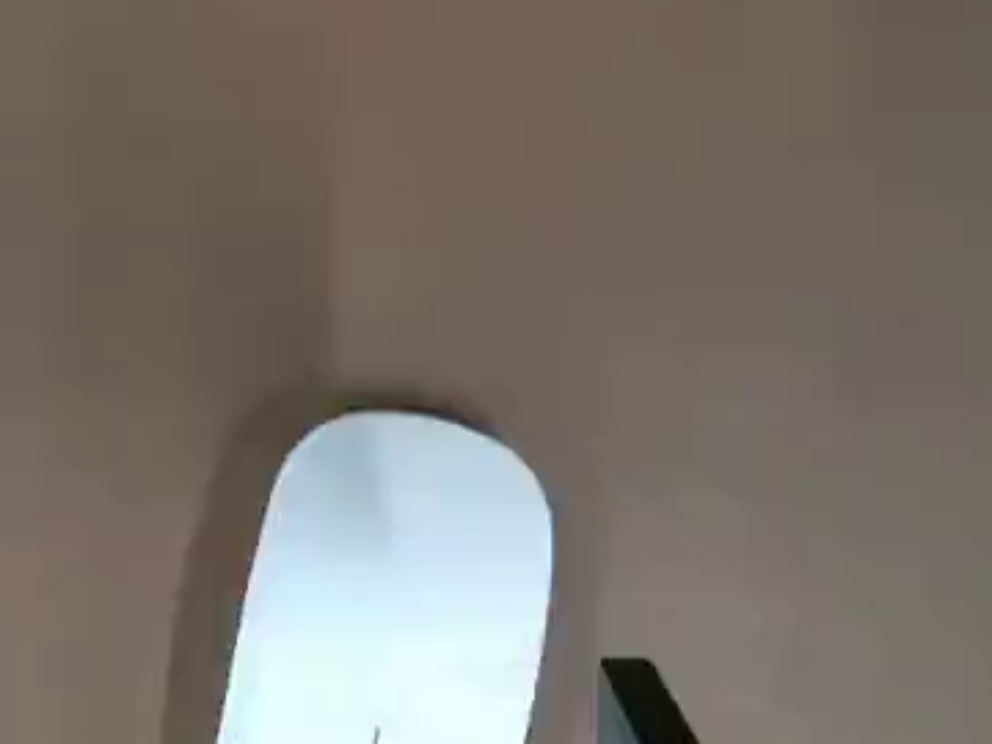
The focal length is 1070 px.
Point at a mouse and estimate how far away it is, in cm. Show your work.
Location: (387, 657)
Edge pixels: (230, 662), (530, 719)
Size in the image = sqrt((530 - 230)^2 + (719 - 662)^2) = 305 px
Actual size: about 5.7 cm
Distance from the camera = focal length * actual size / size in the image = 1070 * 5.7 / 305 = 20.0 cm
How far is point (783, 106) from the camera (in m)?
0.208
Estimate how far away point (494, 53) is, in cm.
20.4
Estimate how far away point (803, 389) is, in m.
0.210
